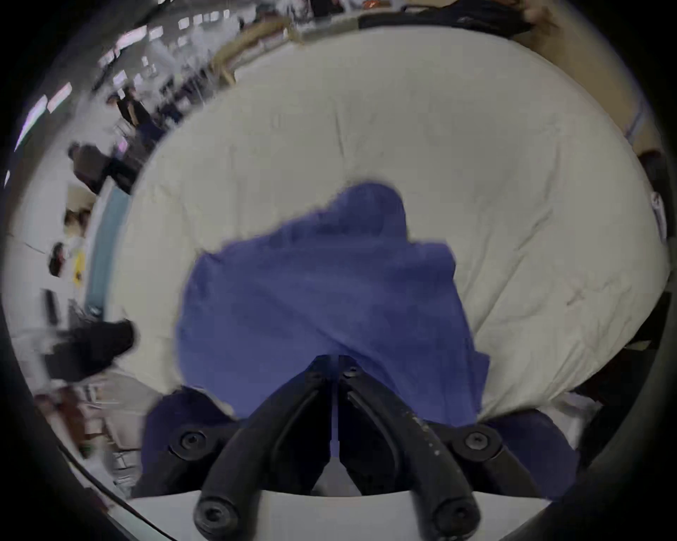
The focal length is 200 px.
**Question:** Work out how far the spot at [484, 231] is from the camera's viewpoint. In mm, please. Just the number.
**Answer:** 147

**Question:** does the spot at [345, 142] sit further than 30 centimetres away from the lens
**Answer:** No

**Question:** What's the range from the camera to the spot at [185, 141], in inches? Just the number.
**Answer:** 16.6

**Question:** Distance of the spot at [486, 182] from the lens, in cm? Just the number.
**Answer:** 15.3

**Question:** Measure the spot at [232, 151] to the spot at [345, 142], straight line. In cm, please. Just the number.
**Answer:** 21.8

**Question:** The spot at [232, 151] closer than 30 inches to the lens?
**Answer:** Yes

